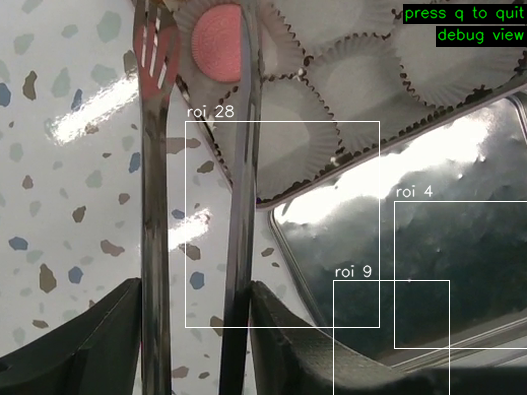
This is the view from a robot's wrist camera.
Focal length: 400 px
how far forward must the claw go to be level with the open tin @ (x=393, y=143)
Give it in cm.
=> Roughly 10.3 cm ahead of the tips.
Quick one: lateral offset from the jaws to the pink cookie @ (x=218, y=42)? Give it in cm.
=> Approximately 1.1 cm to the right.
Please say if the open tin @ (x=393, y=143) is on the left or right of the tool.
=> Right, as far as I can tell.
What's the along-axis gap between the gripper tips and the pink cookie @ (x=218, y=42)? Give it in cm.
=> 16.4 cm along the approach axis.
